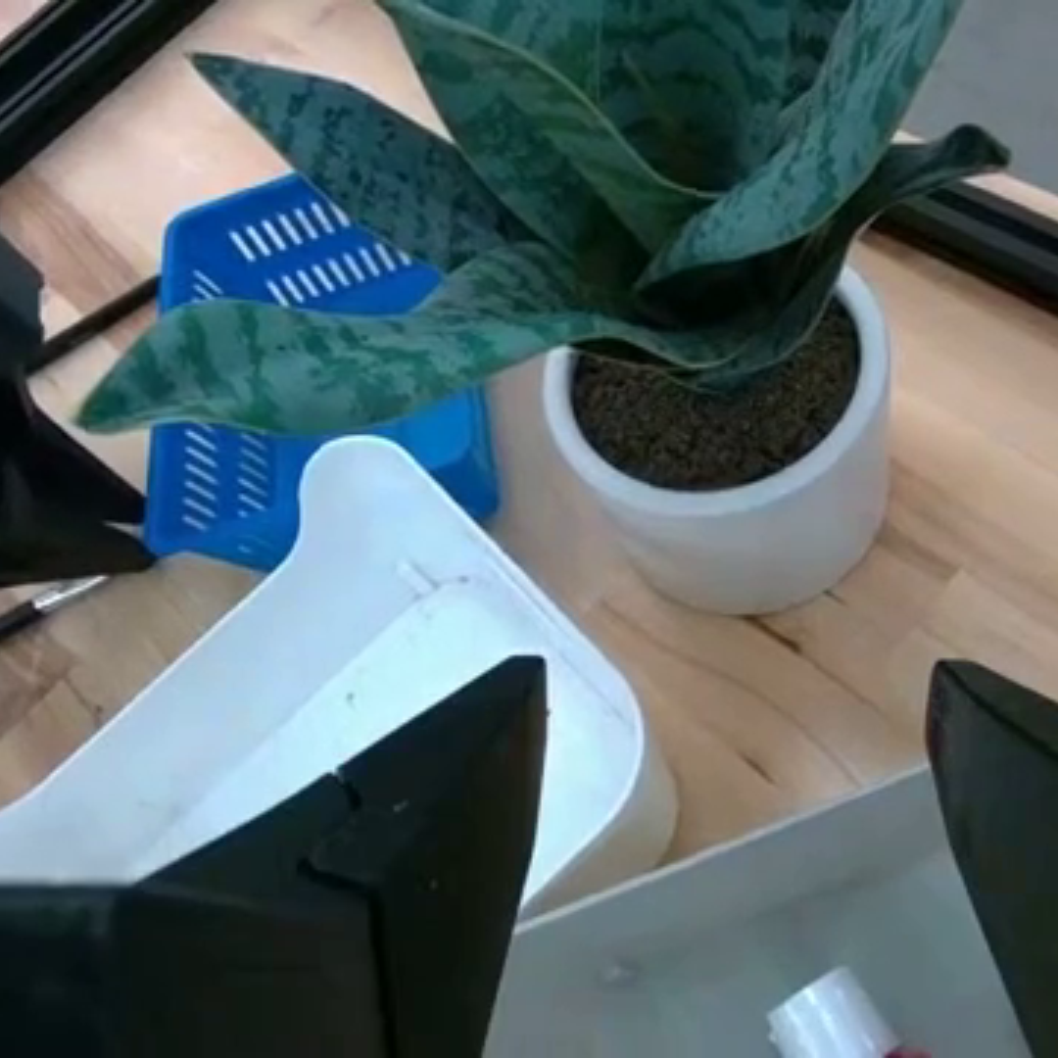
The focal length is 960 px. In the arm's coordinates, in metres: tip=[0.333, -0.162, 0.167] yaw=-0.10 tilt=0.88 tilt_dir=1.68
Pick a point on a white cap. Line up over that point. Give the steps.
White cap: pixel (841, 1012)
Where the gripper would land: (845, 897)
Offset right in the picture ≈ -0.002 m
Offset up in the picture ≈ -0.028 m
Picture right, in the arm's axes = (cos(yaw), sin(yaw)) = (cos(-0.10), sin(-0.10)) = (0.995, -0.100)
Picture up, in the arm's axes = (-sin(yaw), cos(yaw)) = (0.100, 0.995)
Move = offset right × picture right + offset up × picture up = -0.002 × (0.995, -0.100) + (-0.028) × (0.100, 0.995) = (-0.005, -0.028) m
Goal = tip + move = (0.333, -0.162) + (-0.005, -0.028) = (0.328, -0.190) m
Length of the move = √((-0.005)² + (-0.028)²) = 0.028 m
Lined up before the move (within 0.02 m)? 0.028 ≥ 0.02, so no
